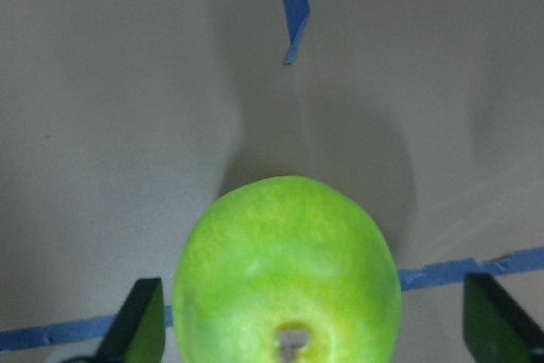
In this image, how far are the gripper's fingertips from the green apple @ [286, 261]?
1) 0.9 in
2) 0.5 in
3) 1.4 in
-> 2
